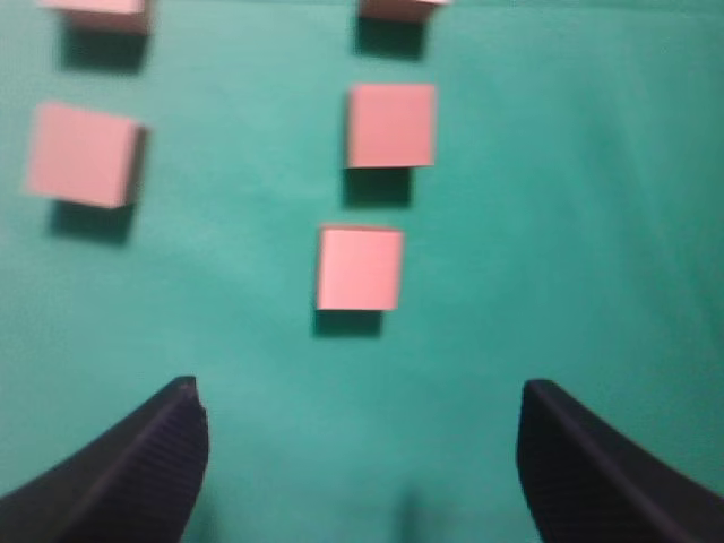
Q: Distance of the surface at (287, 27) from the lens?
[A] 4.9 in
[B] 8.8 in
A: [B]
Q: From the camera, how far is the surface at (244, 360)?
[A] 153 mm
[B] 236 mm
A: [B]
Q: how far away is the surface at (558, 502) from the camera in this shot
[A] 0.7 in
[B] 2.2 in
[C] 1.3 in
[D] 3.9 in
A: [D]
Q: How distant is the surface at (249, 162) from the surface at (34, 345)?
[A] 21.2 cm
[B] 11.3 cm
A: [B]
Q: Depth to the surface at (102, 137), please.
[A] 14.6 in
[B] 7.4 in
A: [B]
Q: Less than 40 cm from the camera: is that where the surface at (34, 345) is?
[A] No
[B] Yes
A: [B]
